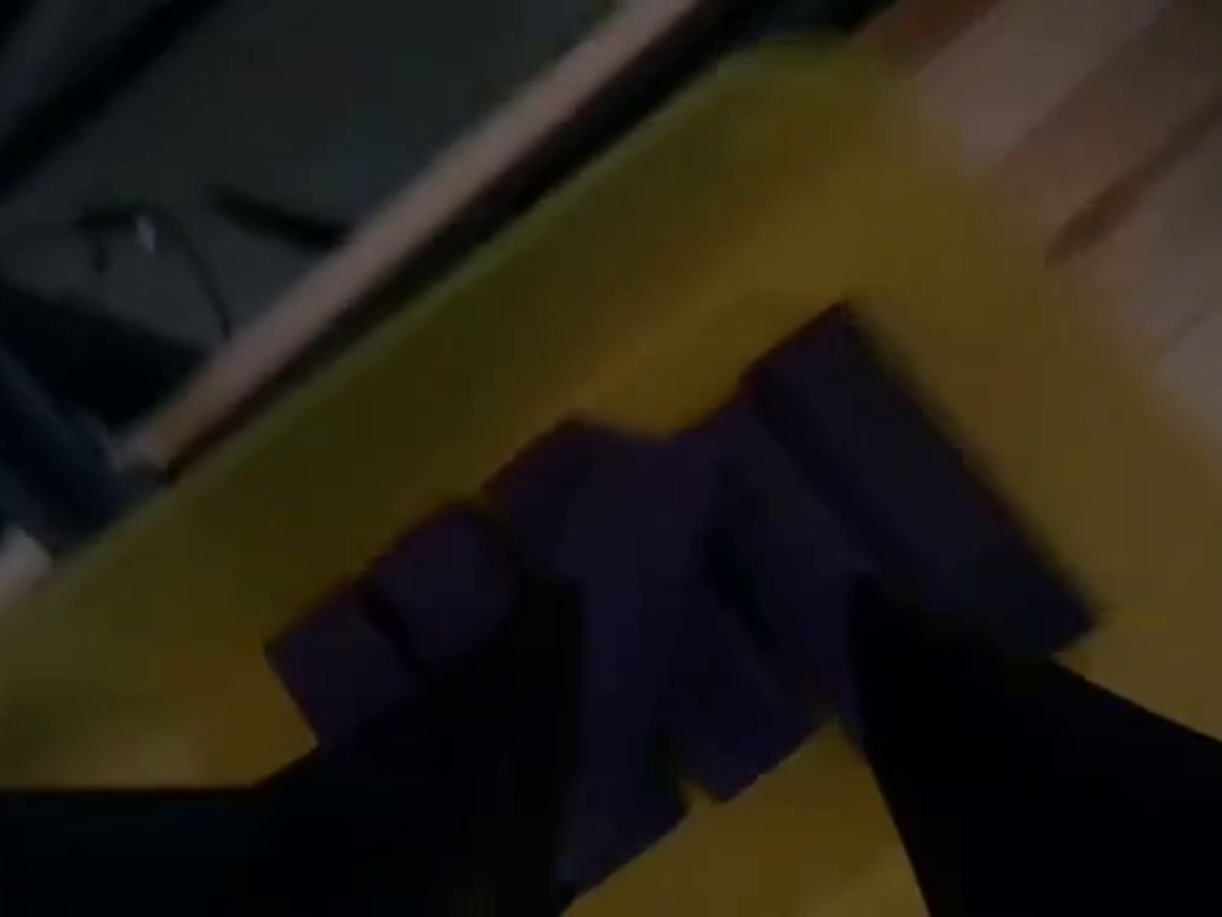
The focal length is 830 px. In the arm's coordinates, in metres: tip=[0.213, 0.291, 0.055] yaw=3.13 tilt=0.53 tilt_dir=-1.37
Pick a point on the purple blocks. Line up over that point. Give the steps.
Purple blocks: at (688, 574)
Where the gripper would land: (725, 609)
Gap right in the image ≈ -0.005 m
Gap up in the image ≈ 0.005 m
Image right, in the arm's axes = (cos(yaw), sin(yaw)) = (cos(3.13), sin(3.13)) = (-1.000, 0.012)
Image up, in the arm's axes = (-sin(yaw), cos(yaw)) = (-0.012, -1.000)
Move = gap right × image right + gap up × image up = -0.005 × (-1.000, 0.012) + 0.005 × (-0.012, -1.000) = (0.005, -0.005) m
Goal = tip + move = (0.213, 0.291) + (0.005, -0.005) = (0.218, 0.286) m
Length of the move = √(0.005² + (-0.005)²) = 0.007 m
Lined up before the move (within 0.02 m)? 0.007 < 0.02, so yes
